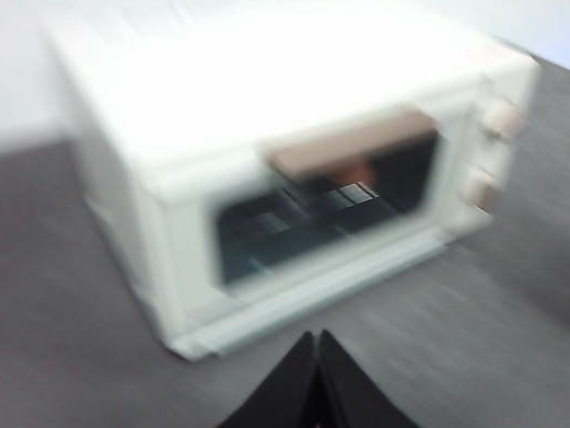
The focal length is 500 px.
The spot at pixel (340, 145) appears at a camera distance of 33.5 centimetres.
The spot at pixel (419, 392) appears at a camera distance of 40.3 centimetres.
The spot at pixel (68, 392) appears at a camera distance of 39.7 centimetres.
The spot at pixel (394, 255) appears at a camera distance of 49.0 centimetres.
